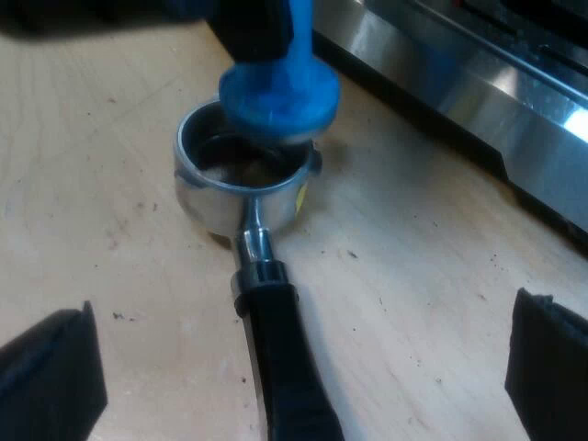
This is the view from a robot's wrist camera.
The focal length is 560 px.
Operator: What's the length of the vector from the surface at (52, 96) to the wooden table at (414, 293)?
Robot: ~219 mm
Operator: Which has the lower depth value, the surface at (293, 333) or the surface at (149, 203)?
Robot: the surface at (293, 333)
Operator: Find the distance between the wooden table at (414, 293) and the camera.
Robot: ~239 mm
